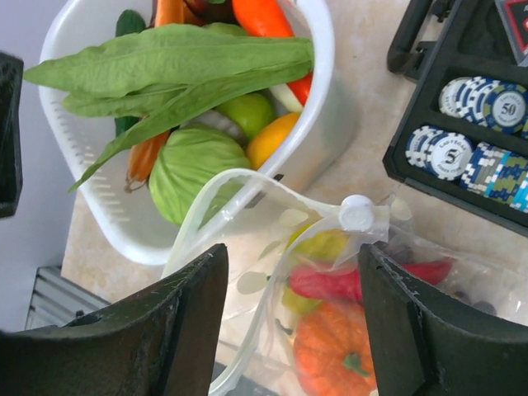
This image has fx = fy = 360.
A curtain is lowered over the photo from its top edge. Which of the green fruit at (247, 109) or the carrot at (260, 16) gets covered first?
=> the carrot
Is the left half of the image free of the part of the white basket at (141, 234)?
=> no
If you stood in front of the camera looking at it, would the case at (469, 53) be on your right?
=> no
